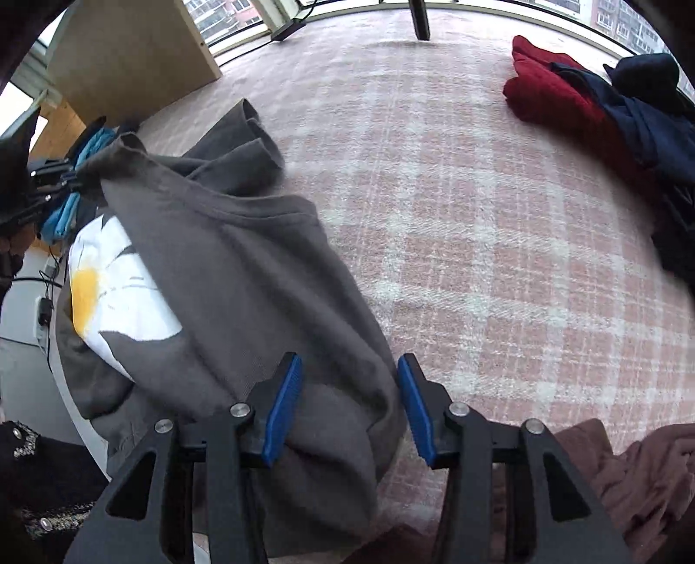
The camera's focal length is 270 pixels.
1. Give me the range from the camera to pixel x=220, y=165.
Roughly 6.9 inches
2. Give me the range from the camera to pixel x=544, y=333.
Roughly 4.3 inches
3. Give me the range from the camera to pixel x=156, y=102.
Roughly 12.6 inches
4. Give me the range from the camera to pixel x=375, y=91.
Roughly 7.0 inches
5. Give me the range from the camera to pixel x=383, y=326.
Roughly 5.4 inches
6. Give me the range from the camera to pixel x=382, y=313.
Roughly 5.5 inches
